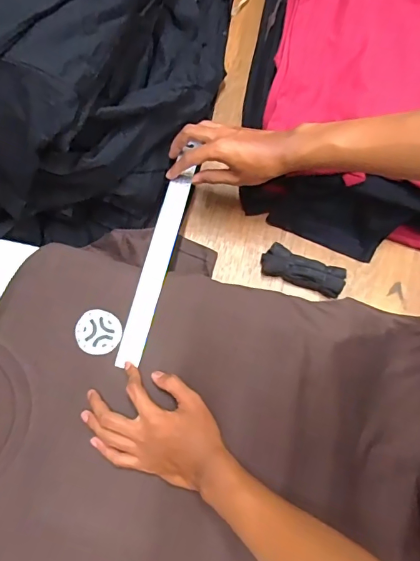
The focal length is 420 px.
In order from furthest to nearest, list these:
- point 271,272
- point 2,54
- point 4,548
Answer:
point 271,272
point 4,548
point 2,54

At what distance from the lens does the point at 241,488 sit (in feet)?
1.359

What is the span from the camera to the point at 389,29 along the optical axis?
70.2 centimetres

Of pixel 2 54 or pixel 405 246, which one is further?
pixel 405 246

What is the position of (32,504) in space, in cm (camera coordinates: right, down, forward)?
(-20.9, 26.4, 48.8)

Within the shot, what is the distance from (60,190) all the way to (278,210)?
32.3 centimetres

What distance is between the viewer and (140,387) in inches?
19.23

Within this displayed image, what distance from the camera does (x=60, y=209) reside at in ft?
1.909

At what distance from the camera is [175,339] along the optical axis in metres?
0.544

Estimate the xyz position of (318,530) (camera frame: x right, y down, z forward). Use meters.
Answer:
(0.095, 0.218, 0.365)

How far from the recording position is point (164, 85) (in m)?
0.557

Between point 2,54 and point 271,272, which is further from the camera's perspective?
point 271,272

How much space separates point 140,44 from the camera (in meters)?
0.524

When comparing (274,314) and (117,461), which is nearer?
(117,461)

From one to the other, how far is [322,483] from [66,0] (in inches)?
23.66

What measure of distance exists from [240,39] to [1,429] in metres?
0.731

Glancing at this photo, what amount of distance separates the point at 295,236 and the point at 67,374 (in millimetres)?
401

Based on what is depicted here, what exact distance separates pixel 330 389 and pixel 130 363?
25.9 centimetres

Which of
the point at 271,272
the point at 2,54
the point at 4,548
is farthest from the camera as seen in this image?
the point at 271,272

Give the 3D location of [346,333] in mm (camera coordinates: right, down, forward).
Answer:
(184, 72, 571)

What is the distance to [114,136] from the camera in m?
0.519

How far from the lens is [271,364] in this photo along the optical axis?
542mm

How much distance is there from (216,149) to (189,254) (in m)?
0.190
